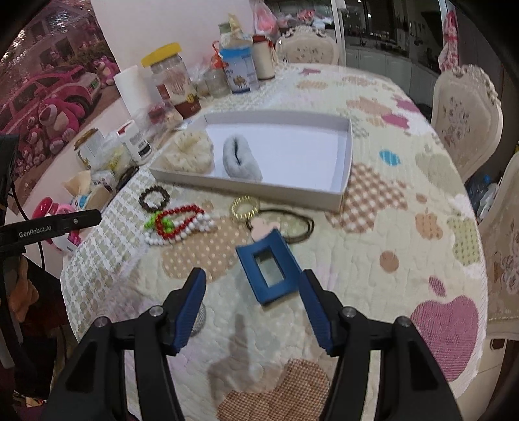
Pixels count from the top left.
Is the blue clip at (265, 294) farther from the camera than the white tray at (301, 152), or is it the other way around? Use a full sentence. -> In terms of distance to the camera, between the blue clip at (265, 294) and the white tray at (301, 152) the larger belongs to the white tray.
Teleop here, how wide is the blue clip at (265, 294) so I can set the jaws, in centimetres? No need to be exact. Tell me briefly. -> The width of the blue clip at (265, 294) is 5 cm.
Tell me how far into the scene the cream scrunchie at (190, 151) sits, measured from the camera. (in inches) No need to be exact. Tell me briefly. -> The cream scrunchie at (190, 151) sits 13 in from the camera.
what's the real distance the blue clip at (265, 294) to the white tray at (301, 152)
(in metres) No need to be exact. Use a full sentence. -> Going straight from the blue clip at (265, 294) to the white tray at (301, 152) covers 0.24 m.
